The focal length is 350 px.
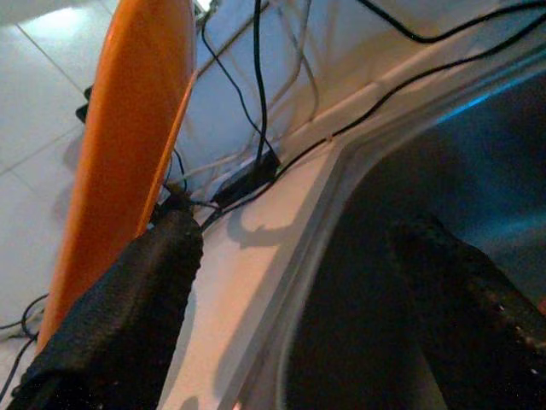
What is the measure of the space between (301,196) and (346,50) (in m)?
0.193

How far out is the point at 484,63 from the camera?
355 millimetres

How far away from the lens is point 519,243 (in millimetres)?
355

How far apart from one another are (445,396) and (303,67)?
447 millimetres

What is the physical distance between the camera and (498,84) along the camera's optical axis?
0.316 metres

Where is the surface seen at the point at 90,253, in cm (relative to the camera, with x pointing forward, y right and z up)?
(9.6, -5.3, -1.5)

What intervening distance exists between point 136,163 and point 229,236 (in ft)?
1.273

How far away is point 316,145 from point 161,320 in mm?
454

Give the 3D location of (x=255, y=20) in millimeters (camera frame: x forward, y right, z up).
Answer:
(413, -23, 218)

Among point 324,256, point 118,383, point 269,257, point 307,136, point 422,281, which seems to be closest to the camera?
point 118,383

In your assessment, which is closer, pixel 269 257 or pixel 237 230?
pixel 269 257

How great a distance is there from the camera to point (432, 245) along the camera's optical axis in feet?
0.264

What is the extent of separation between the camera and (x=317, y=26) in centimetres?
42.1

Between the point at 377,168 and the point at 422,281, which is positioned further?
the point at 377,168

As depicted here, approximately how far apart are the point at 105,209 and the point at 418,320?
91 mm

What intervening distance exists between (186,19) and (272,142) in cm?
42.1

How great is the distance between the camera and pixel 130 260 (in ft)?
0.237

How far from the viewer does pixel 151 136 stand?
116 mm

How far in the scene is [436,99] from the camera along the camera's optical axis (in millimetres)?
370

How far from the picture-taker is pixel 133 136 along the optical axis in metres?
0.105

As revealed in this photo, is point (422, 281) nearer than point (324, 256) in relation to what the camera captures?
Yes

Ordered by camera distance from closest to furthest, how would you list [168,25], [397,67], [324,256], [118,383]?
[118,383] < [168,25] < [324,256] < [397,67]

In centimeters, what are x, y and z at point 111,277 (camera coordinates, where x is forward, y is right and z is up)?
(6.8, -3.3, -1.6)
